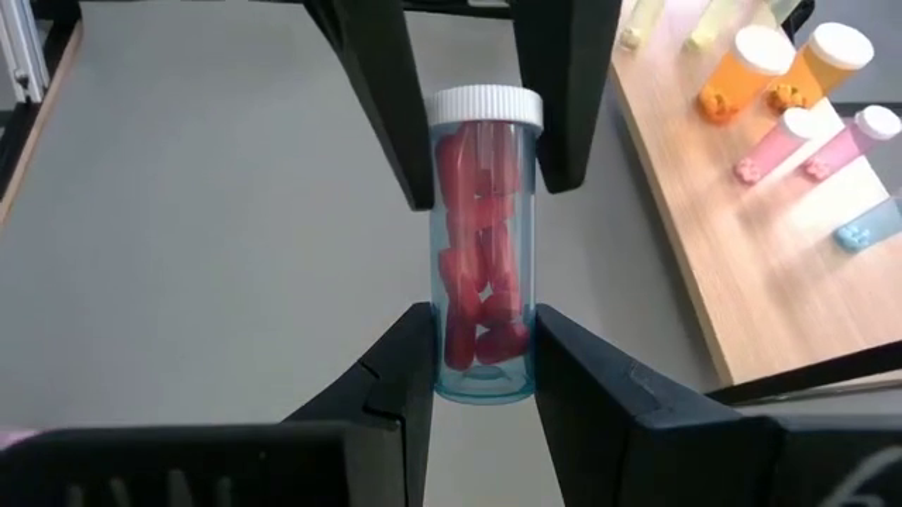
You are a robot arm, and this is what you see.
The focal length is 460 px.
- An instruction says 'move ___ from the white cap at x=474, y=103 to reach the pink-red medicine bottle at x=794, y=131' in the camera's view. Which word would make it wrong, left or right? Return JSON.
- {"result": "left"}
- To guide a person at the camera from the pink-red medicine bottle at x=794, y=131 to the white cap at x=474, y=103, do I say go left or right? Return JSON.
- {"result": "left"}
